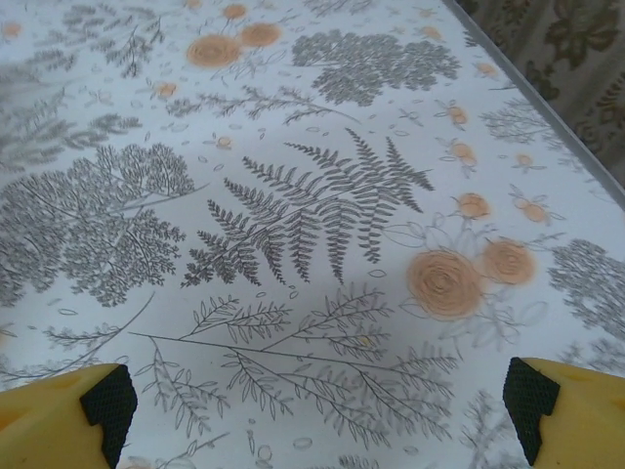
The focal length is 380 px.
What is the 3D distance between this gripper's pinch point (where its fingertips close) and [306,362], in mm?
92

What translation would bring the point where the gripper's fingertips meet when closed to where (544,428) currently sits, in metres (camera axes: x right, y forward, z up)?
(0.047, -0.013, -0.006)

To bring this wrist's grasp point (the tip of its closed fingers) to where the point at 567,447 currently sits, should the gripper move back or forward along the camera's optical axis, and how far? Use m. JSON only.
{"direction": "back", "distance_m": 0.020}

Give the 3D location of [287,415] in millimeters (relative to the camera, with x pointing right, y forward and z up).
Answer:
(-12, 170, -81)

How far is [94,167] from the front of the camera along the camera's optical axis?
23.1cm

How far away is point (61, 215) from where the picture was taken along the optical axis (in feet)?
0.699

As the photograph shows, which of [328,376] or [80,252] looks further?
[80,252]

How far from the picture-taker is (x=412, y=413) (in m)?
0.173

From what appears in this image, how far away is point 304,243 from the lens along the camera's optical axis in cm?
21.3

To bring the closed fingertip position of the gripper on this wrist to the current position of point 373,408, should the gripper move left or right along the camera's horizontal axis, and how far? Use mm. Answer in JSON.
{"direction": "right", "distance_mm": 25}

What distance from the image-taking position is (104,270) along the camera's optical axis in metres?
0.199

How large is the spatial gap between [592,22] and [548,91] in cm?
6.4

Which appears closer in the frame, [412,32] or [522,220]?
[522,220]

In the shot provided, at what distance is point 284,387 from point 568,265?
173 mm

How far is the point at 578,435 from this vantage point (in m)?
0.070

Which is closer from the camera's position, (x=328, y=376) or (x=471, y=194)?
(x=328, y=376)

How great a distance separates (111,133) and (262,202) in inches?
4.44

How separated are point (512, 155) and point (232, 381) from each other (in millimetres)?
224

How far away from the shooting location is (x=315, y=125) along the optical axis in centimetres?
25.9

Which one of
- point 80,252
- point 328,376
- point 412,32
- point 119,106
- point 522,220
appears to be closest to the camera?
point 328,376

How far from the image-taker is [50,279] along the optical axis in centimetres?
19.4

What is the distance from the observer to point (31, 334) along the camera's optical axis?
0.180 meters

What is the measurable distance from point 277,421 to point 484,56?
30.9 cm

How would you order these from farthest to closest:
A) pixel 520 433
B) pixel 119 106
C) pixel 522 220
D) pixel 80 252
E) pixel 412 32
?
1. pixel 412 32
2. pixel 119 106
3. pixel 522 220
4. pixel 80 252
5. pixel 520 433

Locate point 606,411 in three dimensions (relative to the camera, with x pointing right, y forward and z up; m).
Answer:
(0.050, 0.064, -0.030)

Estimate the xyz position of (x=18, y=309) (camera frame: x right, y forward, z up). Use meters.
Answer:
(-0.147, 0.186, -0.037)

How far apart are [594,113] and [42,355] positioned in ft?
1.361
